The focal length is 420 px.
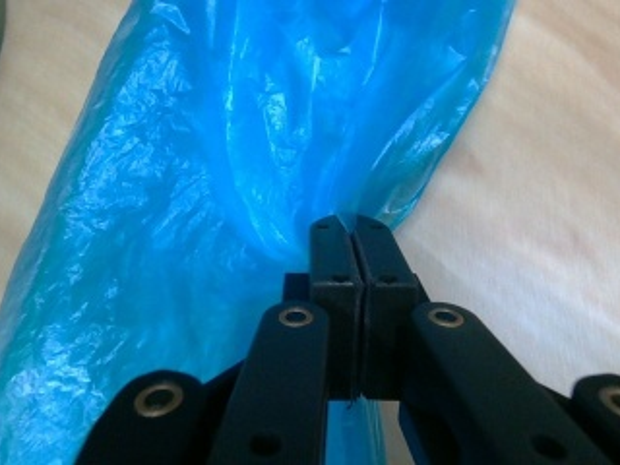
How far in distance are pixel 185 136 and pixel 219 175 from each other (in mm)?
14

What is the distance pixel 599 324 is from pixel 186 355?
104mm

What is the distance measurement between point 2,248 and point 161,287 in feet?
0.19

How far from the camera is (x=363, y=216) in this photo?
0.10 meters

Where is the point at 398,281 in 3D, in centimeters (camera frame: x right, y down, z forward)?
(1.6, 0.9, 7.8)

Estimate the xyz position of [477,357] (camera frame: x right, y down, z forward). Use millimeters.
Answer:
(25, 19, 63)

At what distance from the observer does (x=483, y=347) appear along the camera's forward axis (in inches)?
2.57

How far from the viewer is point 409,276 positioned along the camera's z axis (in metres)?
0.08

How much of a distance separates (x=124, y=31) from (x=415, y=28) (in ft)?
0.26

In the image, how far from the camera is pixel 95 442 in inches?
1.97

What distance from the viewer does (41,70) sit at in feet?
0.43

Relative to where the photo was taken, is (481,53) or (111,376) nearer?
(111,376)

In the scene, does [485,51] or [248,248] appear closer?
[248,248]

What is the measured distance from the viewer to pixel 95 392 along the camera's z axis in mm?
88

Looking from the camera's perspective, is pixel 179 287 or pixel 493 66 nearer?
pixel 179 287

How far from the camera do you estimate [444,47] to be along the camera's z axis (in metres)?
0.11

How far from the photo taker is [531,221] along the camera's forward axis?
0.12 m

